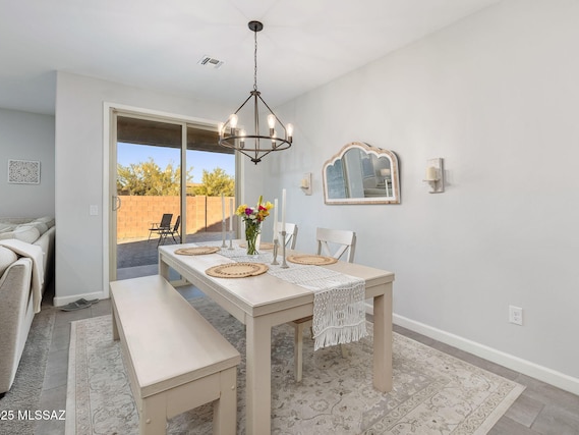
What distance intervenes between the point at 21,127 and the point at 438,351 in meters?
6.18

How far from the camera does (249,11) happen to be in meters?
2.19

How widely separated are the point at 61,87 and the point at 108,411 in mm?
3288

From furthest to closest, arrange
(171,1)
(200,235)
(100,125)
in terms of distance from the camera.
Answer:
(200,235) > (100,125) > (171,1)

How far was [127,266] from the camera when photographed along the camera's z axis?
387 cm

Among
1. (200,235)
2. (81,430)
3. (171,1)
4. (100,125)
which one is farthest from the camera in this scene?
(200,235)

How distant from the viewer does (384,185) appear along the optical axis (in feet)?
8.92

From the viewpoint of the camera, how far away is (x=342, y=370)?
1927mm

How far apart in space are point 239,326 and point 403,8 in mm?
2835

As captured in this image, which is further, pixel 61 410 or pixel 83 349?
pixel 83 349

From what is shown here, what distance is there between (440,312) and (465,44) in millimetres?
2077

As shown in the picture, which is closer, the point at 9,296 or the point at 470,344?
the point at 9,296

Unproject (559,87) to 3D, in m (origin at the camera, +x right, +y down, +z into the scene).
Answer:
(1.62, -0.78, 1.70)

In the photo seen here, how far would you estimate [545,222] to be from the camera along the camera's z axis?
1763 millimetres

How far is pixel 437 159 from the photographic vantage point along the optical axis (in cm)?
229

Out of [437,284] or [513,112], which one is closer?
[513,112]

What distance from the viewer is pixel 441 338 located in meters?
2.33

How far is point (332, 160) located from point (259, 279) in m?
2.00

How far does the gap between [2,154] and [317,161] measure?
4675mm

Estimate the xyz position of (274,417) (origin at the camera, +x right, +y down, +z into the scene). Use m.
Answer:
(-0.07, 1.02, 1.51)

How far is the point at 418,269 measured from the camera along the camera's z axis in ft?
8.19

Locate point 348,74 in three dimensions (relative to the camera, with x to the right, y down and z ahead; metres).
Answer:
(0.64, -1.52, 3.13)

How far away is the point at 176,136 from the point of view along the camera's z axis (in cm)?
407
